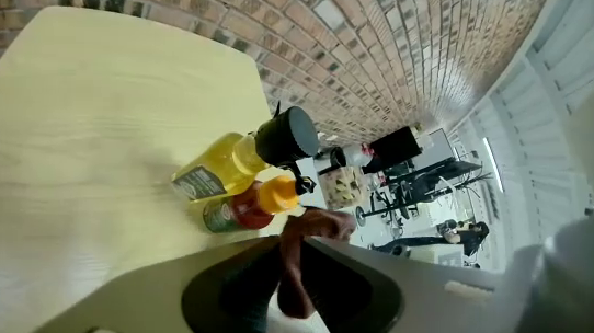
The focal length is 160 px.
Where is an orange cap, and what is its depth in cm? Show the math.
Position in the image: (277, 195)
Endpoints: (275, 177), (279, 212)
Size in the image = √((279 − 275)² + (212 − 177)²) = 35 px
Physical size ≈ 3.0 cm
Depth = focal length × physical size ÷ size in the image = 160 × 3.0 ÷ 35 = 13.7 cm
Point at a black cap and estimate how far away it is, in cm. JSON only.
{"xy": [287, 138], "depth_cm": 8.9}
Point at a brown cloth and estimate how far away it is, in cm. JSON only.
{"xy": [341, 225], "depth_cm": 18.6}
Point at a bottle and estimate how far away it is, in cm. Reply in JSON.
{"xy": [226, 170], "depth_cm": 12.8}
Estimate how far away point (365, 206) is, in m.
2.271
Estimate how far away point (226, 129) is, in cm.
31.3
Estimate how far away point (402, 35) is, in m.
0.509
